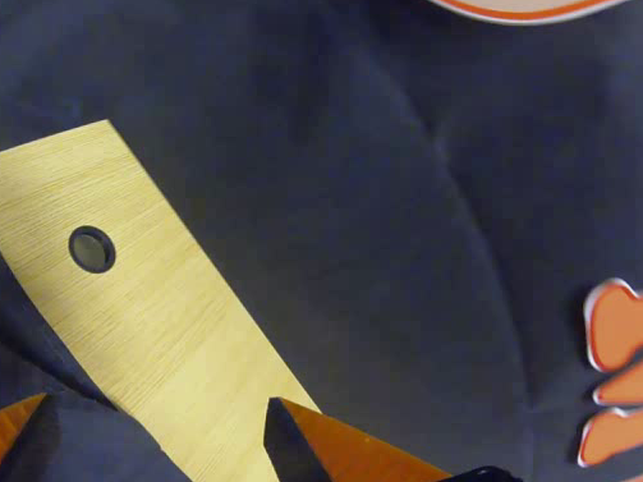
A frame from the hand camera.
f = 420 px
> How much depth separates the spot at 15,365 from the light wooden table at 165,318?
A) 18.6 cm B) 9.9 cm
A
